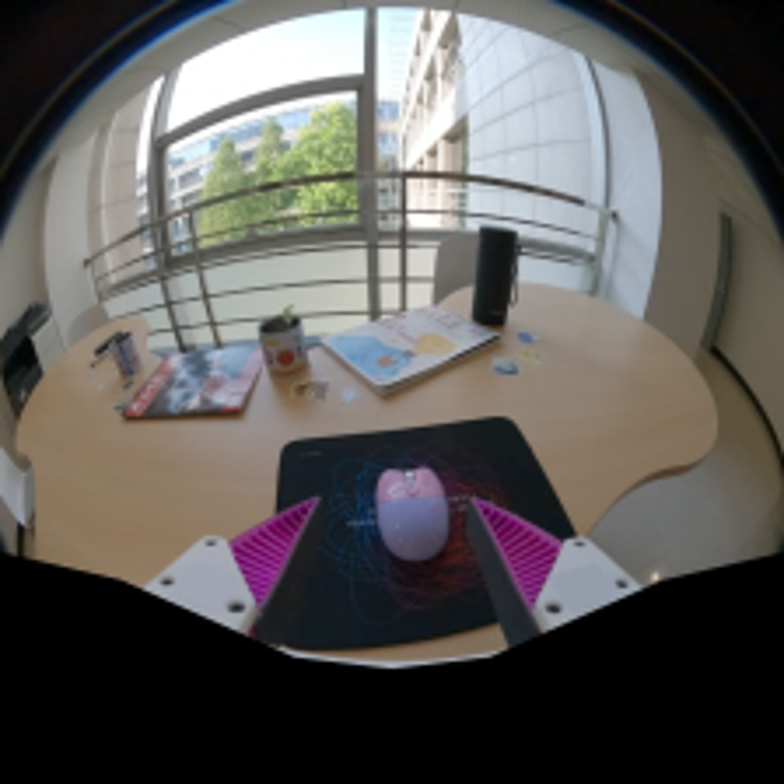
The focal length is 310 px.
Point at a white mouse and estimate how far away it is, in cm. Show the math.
Position in the image: (414, 512)
Edge pixels: (379, 514), (446, 514)
Size in pixels = 446 - 379 = 67 px
Real size ≈ 5.8 cm
Depth = focal length · real size / size in pixels = 310 · 5.8 / 67 = 26.8 cm
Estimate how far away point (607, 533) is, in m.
0.242
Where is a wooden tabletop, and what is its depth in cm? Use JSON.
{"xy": [596, 404], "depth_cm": 41.8}
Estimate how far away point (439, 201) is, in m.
1.466
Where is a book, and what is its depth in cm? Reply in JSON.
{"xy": [190, 383], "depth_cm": 46.3}
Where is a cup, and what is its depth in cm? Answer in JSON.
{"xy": [285, 348], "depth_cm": 44.2}
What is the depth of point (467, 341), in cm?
55.0
